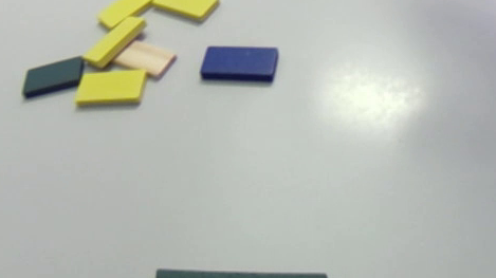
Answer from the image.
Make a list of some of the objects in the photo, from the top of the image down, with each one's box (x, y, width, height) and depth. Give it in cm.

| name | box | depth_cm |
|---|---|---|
| yellow block | [84, 17, 61, 52] | 29.1 |
| beige wooden block | [114, 40, 62, 38] | 28.1 |
| blue block | [201, 47, 77, 35] | 26.7 |
| yellow block | [75, 70, 71, 36] | 27.4 |

